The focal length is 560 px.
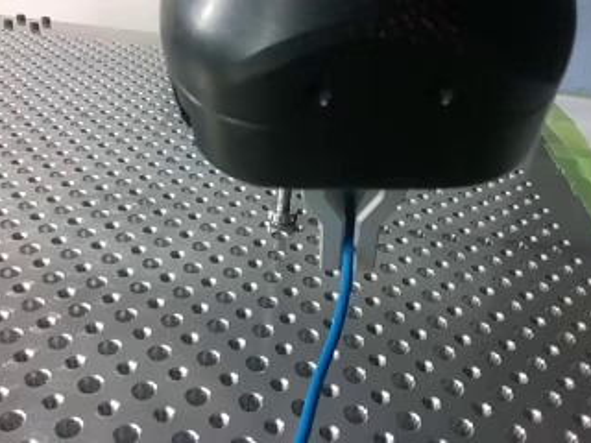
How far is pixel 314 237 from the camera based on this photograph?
317mm

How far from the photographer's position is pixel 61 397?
0.670 ft

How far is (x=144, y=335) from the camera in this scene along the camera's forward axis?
0.785ft

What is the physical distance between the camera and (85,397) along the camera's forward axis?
0.671 feet

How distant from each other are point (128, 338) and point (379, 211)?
0.440 ft

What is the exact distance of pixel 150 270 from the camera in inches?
10.77

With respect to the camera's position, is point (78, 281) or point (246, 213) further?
point (246, 213)

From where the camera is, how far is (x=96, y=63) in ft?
1.810

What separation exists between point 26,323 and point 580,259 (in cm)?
29.1

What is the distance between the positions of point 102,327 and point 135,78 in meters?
0.344

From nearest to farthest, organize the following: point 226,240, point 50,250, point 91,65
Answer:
point 50,250 → point 226,240 → point 91,65

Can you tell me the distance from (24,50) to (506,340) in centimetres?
52.6

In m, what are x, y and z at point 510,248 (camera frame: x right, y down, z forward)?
(0.125, 0.016, 0.325)

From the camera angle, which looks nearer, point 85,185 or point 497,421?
point 497,421

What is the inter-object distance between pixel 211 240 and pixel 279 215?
44 millimetres

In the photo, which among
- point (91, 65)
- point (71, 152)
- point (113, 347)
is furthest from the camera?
point (91, 65)

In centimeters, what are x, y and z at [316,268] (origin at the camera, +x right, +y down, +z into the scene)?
(1.1, 2.4, 29.0)

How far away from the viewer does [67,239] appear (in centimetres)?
29.1

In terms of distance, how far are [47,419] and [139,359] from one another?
0.040 meters

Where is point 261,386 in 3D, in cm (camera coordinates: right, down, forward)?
(-1.3, 6.4, 21.6)

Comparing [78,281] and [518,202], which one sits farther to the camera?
[518,202]

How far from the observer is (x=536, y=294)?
28.8 cm

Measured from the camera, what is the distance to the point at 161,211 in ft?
1.068
